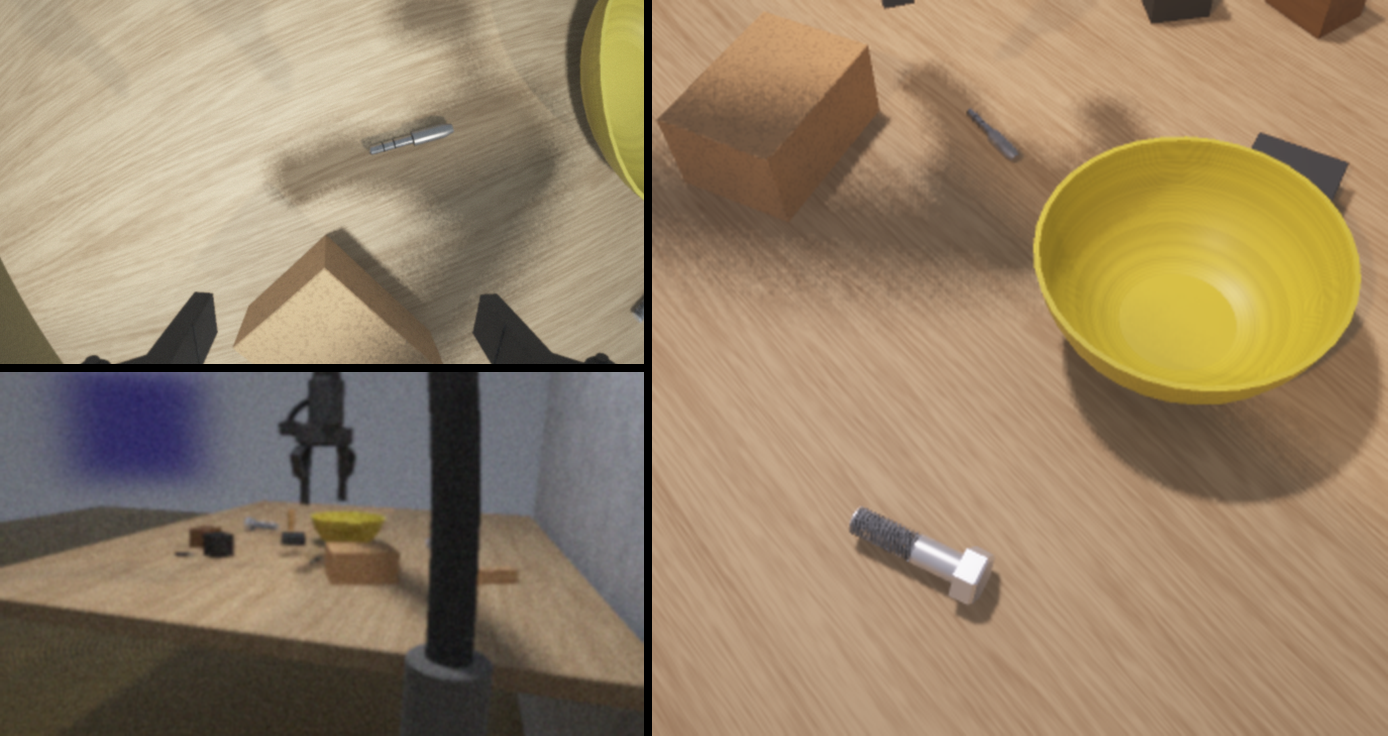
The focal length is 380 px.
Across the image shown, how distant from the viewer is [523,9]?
0.739 feet

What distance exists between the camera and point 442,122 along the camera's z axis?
24.4cm

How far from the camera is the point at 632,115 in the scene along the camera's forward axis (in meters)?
0.233

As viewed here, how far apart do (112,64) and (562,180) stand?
34.9 centimetres

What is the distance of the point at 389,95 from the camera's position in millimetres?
242

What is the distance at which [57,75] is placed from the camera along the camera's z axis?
241 mm

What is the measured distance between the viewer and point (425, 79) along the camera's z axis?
0.239 m

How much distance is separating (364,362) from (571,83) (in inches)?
9.86

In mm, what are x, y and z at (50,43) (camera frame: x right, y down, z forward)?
(-218, -115, 235)

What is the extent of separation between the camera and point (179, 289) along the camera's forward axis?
0.902 feet

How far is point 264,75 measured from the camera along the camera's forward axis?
24.1 cm

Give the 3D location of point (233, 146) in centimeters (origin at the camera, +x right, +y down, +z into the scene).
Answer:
(-6.0, -2.4, 25.1)

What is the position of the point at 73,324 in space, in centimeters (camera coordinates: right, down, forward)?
(-24.0, 13.4, 28.8)

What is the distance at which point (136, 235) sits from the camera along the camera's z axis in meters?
0.266
